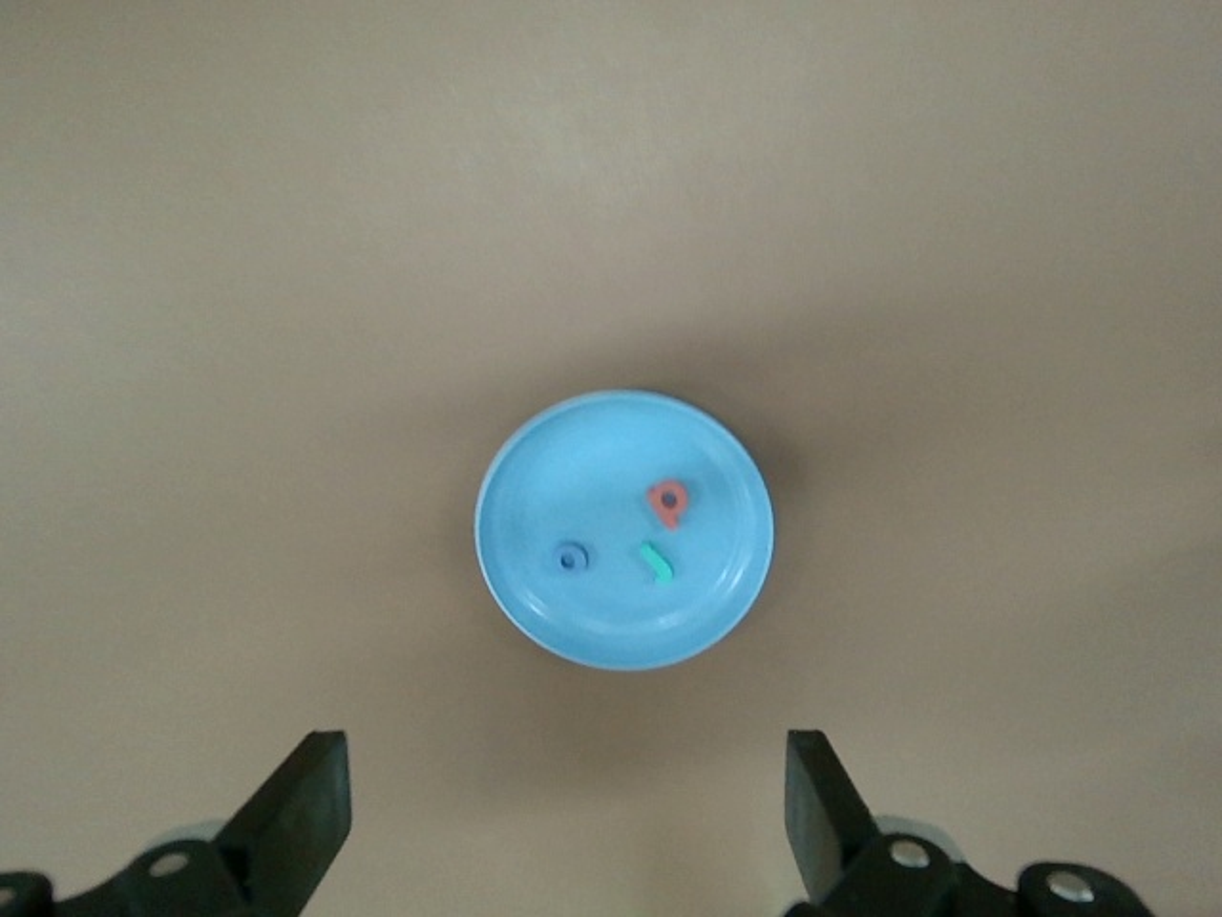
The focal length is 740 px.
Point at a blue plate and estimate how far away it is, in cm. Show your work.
Location: (625, 511)
Edges: (476, 531), (772, 531)
Span in the image = 772 − 476 = 296 px
Real span ≈ 19.6 cm
Depth = focal length × real span ÷ span in the image = 740 × 19.6 ÷ 296 = 49.0 cm
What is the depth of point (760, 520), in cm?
48.9
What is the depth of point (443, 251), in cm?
46.3
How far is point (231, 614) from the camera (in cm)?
53.9
